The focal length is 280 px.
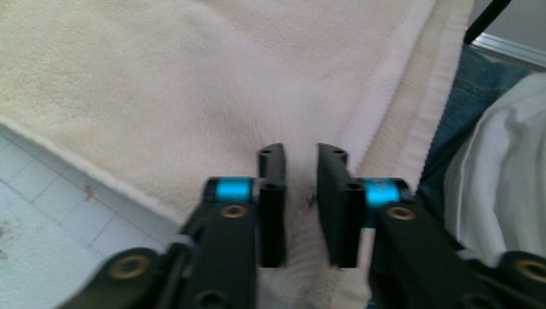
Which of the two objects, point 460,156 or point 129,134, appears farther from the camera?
point 460,156

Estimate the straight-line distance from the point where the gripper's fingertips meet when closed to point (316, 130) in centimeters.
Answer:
5.6

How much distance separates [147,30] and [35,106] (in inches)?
3.31

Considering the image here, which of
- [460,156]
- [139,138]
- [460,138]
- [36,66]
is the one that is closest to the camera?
[139,138]

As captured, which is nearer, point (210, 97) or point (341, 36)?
point (210, 97)

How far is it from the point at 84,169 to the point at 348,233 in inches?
5.48

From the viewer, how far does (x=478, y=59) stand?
0.298 metres

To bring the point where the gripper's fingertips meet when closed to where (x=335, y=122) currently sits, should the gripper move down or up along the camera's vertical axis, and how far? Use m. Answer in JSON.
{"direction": "up", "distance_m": 0.025}

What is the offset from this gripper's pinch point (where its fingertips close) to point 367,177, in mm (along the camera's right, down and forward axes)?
(41, 6, 39)

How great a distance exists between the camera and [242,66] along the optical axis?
0.585 ft

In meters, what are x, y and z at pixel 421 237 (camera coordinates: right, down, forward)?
(0.033, 0.018, 0.061)

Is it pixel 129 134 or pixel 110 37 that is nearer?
pixel 129 134

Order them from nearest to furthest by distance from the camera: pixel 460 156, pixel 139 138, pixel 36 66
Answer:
pixel 139 138 → pixel 36 66 → pixel 460 156

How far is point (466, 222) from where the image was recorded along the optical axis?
0.193 meters

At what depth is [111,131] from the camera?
0.529 ft

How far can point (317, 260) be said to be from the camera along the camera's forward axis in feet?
0.366

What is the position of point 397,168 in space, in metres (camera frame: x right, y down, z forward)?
(0.072, 0.008, 0.159)

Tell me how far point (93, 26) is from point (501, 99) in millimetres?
329

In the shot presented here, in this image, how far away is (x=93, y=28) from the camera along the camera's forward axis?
0.192 meters

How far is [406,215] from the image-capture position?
0.232 ft

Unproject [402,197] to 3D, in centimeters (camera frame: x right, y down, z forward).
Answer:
(3.7, 1.2, 7.9)

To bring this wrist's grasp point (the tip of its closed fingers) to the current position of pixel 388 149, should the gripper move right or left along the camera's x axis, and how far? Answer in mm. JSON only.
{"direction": "right", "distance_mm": 58}

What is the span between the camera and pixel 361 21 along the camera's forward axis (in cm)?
20.3

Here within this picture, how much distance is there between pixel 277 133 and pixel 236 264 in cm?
10.9

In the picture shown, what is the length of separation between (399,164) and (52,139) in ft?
0.658

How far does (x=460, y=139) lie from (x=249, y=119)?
0.694 ft

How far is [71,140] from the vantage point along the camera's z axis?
0.157m
